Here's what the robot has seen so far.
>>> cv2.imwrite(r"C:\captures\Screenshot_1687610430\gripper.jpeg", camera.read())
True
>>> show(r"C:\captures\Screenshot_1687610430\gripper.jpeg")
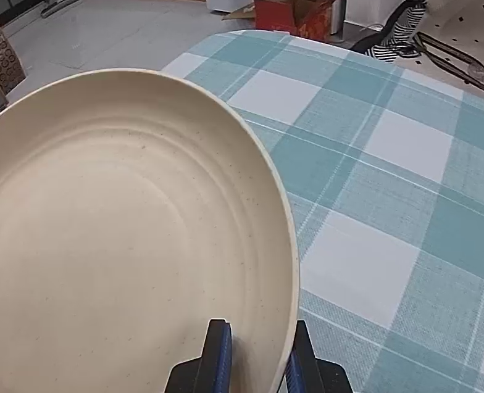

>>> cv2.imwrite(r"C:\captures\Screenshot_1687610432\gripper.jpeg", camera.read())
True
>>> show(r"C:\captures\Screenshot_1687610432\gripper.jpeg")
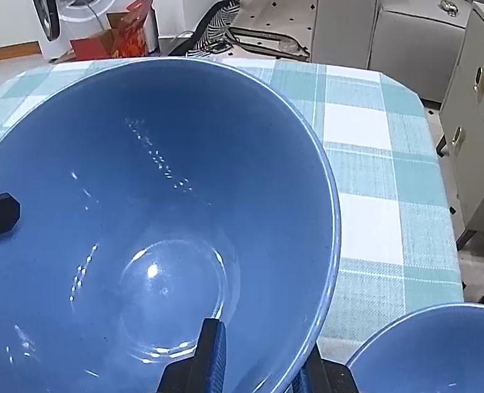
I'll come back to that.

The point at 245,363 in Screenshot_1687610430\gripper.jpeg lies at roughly 11.2 cm from the camera.
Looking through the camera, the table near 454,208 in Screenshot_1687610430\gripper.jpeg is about 28.5 cm away.
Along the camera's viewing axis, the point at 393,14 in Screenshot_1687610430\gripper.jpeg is 133.2 cm out.
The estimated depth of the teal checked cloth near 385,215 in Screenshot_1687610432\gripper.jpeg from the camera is 33.6 cm.
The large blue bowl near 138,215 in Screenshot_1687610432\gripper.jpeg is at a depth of 19.7 cm.
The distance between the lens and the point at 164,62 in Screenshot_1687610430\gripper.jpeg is 134.0 cm.
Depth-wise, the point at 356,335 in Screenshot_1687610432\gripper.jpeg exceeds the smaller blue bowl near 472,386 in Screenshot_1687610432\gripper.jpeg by 7.4 cm.
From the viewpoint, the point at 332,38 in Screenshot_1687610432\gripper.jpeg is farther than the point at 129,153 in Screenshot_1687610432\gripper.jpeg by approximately 92.6 cm.
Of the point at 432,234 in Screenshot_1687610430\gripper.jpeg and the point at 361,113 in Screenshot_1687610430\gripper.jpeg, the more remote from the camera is the point at 361,113 in Screenshot_1687610430\gripper.jpeg.
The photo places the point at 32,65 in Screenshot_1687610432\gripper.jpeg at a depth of 166.2 cm.
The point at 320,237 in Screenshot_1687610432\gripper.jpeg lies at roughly 11.6 cm from the camera.
